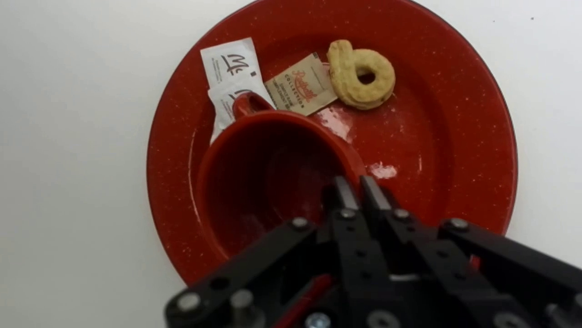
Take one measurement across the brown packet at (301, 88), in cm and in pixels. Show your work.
Real size ≈ 4.1 cm
Endpoints: (289, 68), (316, 111)
Apparent size = √((316 - 289)² + (111 - 68)²) = 51 px
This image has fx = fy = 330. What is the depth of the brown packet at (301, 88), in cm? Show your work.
Distance = focal length × real size / apparent size = 330 × 4.1 / 51 = 26.5 cm
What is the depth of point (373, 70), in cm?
23.8
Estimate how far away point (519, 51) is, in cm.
23.5
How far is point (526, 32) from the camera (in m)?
0.235
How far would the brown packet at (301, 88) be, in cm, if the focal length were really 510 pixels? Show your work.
Distance = focal length × real size / apparent size = 510 × 4.1 / 51 = 41.0 cm
